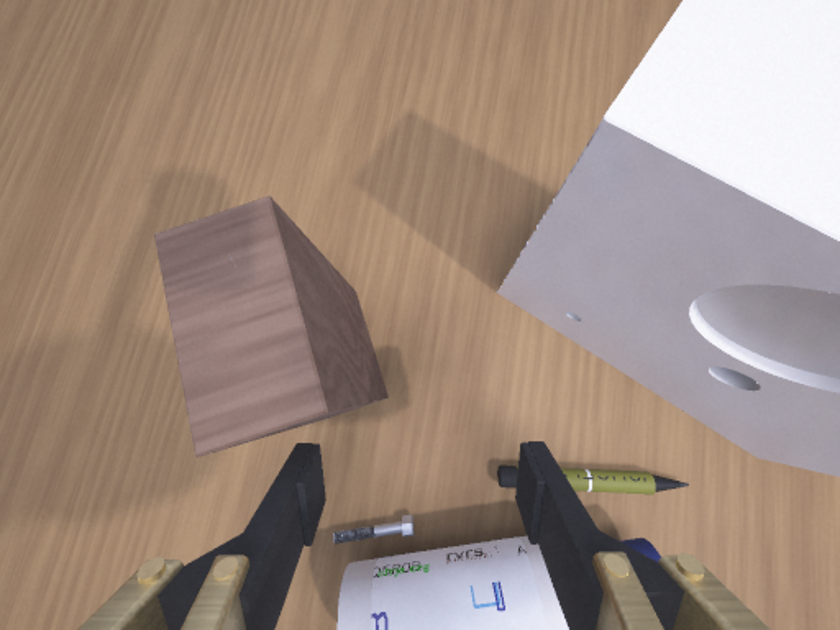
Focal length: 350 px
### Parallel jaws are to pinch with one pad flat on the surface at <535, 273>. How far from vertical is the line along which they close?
90°.

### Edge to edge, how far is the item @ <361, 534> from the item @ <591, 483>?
5.1 centimetres.

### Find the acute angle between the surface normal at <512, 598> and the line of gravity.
26°.

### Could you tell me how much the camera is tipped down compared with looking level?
78°.

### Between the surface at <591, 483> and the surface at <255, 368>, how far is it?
17.9 centimetres.

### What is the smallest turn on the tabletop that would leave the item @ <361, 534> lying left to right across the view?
10°.

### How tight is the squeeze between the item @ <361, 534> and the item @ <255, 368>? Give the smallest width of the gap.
6.1 centimetres.

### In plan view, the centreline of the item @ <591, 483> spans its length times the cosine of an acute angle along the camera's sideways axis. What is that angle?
2°.

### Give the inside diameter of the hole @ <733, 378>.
1.6 centimetres.

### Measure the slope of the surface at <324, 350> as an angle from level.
90°.

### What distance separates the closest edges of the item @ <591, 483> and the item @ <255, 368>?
7.3 centimetres.

